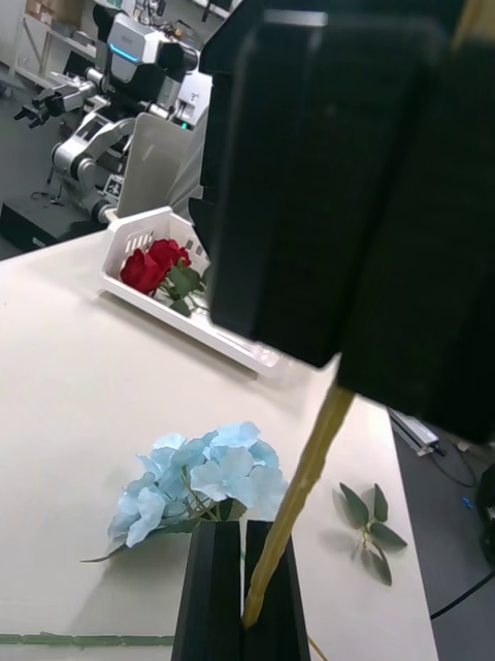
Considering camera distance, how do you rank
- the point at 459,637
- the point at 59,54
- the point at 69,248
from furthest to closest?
the point at 59,54, the point at 459,637, the point at 69,248

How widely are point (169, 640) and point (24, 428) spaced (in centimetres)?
24.1

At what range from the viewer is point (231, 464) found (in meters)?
0.354

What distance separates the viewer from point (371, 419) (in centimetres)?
76.3

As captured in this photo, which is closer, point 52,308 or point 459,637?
point 52,308

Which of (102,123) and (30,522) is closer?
(30,522)

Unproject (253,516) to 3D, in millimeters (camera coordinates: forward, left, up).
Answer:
(449, -9, -207)

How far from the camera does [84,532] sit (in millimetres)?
353

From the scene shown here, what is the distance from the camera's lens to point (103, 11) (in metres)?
1.880

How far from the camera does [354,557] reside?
1.538ft

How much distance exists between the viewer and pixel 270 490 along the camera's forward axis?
36.6cm

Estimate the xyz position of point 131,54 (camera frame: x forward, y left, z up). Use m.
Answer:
(1.869, 0.531, 1.293)

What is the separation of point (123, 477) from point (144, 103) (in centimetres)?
210.1

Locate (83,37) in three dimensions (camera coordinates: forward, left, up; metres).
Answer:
(5.173, 2.097, 3.795)

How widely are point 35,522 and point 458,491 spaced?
2.442m

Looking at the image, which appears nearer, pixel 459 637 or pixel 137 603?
pixel 137 603

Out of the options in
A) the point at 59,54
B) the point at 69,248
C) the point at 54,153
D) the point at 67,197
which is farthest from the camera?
the point at 59,54

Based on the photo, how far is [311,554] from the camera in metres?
0.445

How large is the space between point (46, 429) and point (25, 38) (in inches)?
259.25

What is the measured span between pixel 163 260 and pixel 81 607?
0.552 m

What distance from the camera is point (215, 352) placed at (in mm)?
702

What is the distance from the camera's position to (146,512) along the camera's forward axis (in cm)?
32.8

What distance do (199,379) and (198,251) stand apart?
1.178ft
